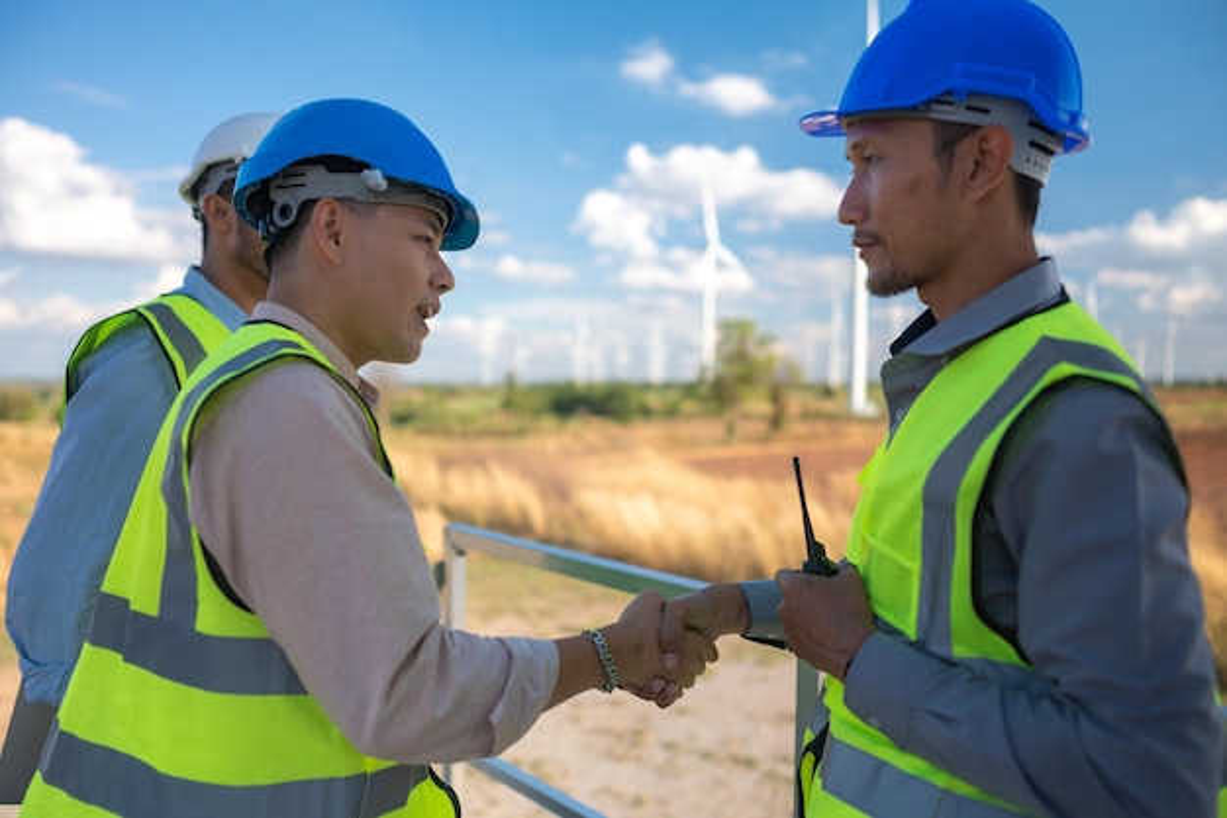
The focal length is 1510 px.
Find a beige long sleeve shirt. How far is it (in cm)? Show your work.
Location: (351, 569)
Endpoints: (230, 389), (473, 754)
Size in the image = √((473 - 230)² + (754 - 389)²) = 438 px
Real size ≈ 45.4 cm
Depth = focal length × real size / size in the image = 1510 × 45.4 / 438 = 156.5 cm
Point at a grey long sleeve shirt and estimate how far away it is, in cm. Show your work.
Location: (1061, 605)
Endpoints: (1006, 283), (1092, 813)
Size in the image = √((1092 - 1006)² + (813 - 283)²) = 537 px
Real size ≈ 51.0 cm
Depth = focal length × real size / size in the image = 1510 × 51.0 / 537 = 143.4 cm
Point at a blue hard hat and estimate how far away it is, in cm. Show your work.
Location: (355, 146)
Endpoints: (255, 152), (449, 173)
Size in the image = √((449 - 255)² + (173 - 152)²) = 195 px
Real size ≈ 22.9 cm
Depth = focal length × real size / size in the image = 1510 × 22.9 / 195 = 177.3 cm
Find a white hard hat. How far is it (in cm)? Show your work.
Location: (224, 153)
Endpoints: (181, 197), (263, 114)
Size in the image = √((263 - 181)² + (197 - 114)²) = 117 px
Real size ≈ 19.3 cm
Depth = focal length × real size / size in the image = 1510 × 19.3 / 117 = 249.1 cm
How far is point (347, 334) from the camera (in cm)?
179.3
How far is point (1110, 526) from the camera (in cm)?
141.5
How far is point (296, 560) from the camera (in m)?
1.54
